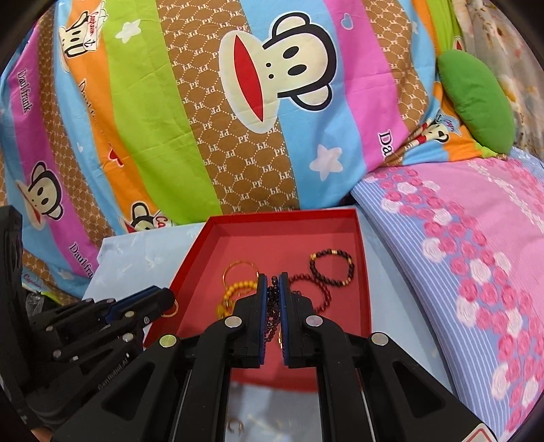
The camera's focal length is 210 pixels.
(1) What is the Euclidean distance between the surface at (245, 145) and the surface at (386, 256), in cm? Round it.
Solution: Close to 27 centimeters.
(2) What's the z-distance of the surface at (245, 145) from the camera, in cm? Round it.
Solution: I'd estimate 31 centimeters.
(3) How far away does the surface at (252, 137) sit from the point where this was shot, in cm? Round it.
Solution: 31 centimeters from the camera.
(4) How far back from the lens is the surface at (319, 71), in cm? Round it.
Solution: 25 centimeters, roughly.
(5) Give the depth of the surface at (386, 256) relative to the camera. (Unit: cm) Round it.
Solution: 27 centimeters.
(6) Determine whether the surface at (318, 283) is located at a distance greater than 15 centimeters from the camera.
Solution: yep
